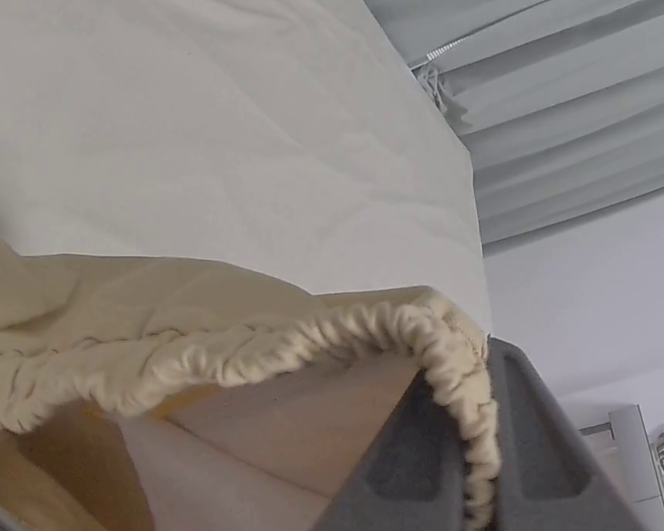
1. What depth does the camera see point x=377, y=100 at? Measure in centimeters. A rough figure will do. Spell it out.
Ninety-six centimetres.
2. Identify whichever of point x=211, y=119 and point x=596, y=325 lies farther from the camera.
Point x=596, y=325.
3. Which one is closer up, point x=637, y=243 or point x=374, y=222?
Point x=374, y=222.
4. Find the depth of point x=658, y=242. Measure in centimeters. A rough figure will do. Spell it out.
One hundred sixty-seven centimetres.
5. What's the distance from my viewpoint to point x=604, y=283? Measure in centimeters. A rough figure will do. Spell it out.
One hundred eighty-six centimetres.
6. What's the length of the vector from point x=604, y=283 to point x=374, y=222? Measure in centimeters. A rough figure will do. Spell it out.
One hundred seventy-two centimetres.
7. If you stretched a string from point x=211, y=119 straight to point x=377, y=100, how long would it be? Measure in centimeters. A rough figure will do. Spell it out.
Fifty-seven centimetres.
